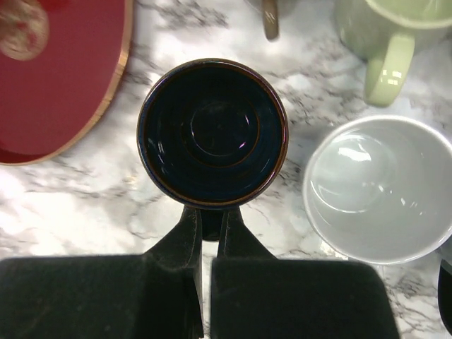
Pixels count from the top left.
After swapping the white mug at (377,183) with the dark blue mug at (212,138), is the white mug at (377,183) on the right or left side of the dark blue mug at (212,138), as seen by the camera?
left
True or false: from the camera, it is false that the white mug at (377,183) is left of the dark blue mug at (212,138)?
true
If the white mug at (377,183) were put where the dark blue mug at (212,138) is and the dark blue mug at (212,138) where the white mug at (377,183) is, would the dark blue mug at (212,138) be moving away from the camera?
yes
